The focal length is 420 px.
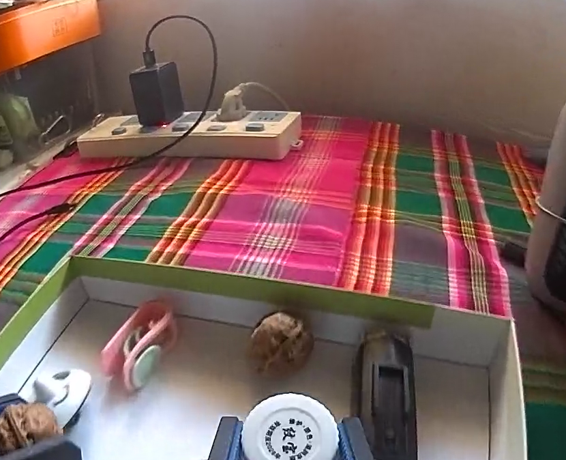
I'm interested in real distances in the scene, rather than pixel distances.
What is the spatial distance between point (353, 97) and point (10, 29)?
0.43 meters

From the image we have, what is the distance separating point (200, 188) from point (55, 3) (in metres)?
0.37

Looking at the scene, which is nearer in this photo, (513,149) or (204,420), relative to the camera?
(204,420)

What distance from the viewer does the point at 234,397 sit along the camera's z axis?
17.8 cm

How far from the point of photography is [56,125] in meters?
0.54

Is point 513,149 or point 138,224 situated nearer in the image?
point 138,224

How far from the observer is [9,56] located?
0.41 metres

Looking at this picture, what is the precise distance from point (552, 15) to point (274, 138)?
351 mm

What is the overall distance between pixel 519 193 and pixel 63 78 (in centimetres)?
59.2

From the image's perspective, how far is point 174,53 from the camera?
1.796 ft

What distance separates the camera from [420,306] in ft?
0.57

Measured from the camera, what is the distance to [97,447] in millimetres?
157

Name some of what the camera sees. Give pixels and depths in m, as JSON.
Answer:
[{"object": "white cap", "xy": [290, 435], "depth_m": 0.101}, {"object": "power strip", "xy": [194, 142], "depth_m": 0.408}]

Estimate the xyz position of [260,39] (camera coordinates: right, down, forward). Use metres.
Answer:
(-0.029, -0.251, 0.507)

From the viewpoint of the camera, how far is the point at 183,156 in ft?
1.37

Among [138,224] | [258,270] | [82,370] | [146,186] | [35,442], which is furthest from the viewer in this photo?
[146,186]

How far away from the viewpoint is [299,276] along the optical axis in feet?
0.81

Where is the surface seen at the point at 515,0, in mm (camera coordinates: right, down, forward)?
(251, -276, 370)
